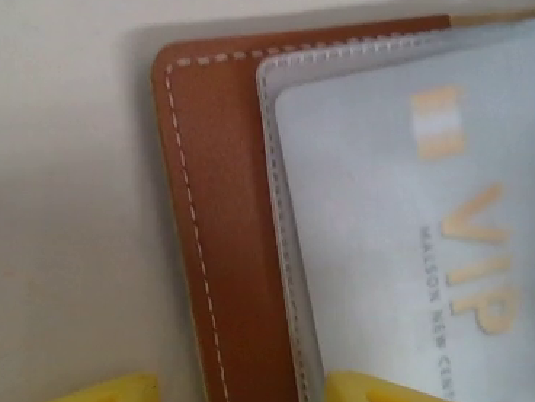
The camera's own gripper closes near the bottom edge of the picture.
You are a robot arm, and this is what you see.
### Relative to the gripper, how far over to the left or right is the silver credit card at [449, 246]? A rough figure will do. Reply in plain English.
Probably 4 cm right.

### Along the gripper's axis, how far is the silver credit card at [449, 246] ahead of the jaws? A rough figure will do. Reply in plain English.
The silver credit card at [449, 246] is 2 cm ahead.

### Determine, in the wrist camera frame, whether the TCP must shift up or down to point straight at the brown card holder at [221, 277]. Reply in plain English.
In the picture, up.

